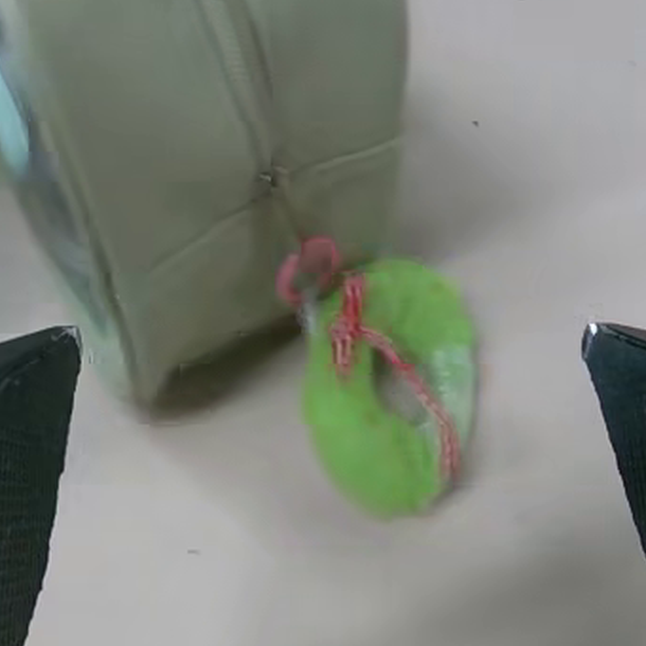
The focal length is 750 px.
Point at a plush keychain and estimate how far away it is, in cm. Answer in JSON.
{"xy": [391, 330], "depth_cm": 23.9}
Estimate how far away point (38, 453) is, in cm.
8.3
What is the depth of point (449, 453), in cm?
21.1
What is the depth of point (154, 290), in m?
0.20
